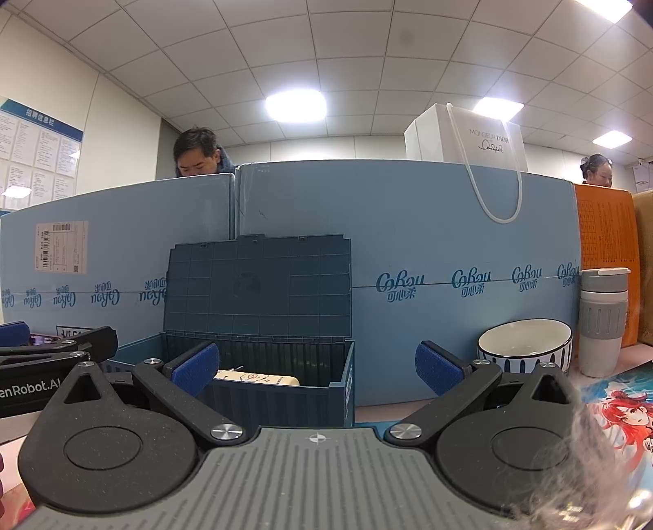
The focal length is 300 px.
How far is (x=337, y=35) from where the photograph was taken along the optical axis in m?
1.79

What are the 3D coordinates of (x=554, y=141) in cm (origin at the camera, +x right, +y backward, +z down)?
(353.9, -317.8, -193.3)

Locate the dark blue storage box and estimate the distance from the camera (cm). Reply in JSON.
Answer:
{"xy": [285, 404], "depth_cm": 16.5}

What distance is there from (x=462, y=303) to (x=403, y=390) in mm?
117

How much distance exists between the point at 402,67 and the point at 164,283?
2.79 m

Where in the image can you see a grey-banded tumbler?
[602,321]

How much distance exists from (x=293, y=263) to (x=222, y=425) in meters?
0.23

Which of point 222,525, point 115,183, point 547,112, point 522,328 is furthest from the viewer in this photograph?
point 547,112

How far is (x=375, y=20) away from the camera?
5.243 ft

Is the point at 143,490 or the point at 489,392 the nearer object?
the point at 143,490

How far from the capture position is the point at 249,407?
0.556ft

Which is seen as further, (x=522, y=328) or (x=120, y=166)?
(x=120, y=166)

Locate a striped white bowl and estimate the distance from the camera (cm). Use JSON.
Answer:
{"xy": [524, 347], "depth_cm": 27.3}

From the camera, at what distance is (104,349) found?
0.14 meters

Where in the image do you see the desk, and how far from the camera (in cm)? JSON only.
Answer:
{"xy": [384, 411], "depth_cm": 29.7}

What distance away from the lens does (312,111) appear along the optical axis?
10.085 ft

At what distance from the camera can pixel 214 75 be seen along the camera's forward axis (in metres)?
2.22

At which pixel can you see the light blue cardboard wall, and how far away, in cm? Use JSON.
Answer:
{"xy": [428, 244], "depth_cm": 30.7}

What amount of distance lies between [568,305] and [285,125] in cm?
372.2

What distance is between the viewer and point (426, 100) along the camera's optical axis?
278.9 centimetres

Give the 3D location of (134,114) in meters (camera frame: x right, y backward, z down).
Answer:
(-1.798, -2.335, -1.558)

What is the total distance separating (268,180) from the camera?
1.005 feet
